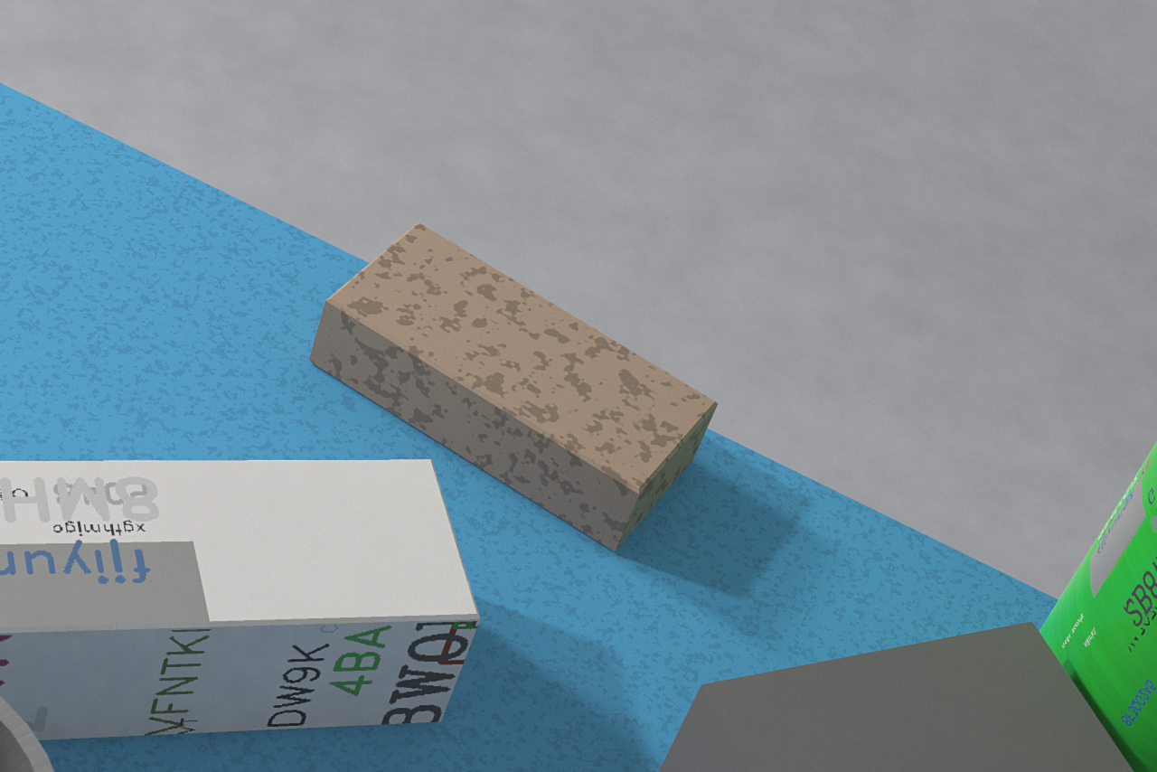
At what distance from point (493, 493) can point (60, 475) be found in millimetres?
119

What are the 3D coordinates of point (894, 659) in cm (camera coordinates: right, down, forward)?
(6.4, 5.6, 50.0)

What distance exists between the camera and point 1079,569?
1.749 ft

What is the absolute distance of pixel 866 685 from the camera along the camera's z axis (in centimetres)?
49.3

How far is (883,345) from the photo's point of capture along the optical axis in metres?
2.068

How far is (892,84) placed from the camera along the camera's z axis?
2362 millimetres

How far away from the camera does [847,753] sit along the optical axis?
1.569 ft

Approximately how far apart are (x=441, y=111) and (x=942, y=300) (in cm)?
46.6

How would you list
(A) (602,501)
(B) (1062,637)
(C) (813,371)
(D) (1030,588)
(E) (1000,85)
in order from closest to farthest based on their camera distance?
(B) (1062,637), (A) (602,501), (D) (1030,588), (C) (813,371), (E) (1000,85)

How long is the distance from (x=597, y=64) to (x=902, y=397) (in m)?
0.452

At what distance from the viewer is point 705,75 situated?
7.492ft

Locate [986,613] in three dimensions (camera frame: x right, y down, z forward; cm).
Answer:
(10.0, 5.6, 59.9)

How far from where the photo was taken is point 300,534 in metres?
0.505

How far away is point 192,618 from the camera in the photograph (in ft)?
1.580

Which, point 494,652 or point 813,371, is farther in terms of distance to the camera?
point 813,371

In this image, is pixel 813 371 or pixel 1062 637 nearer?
pixel 1062 637

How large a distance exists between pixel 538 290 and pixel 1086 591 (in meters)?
1.485
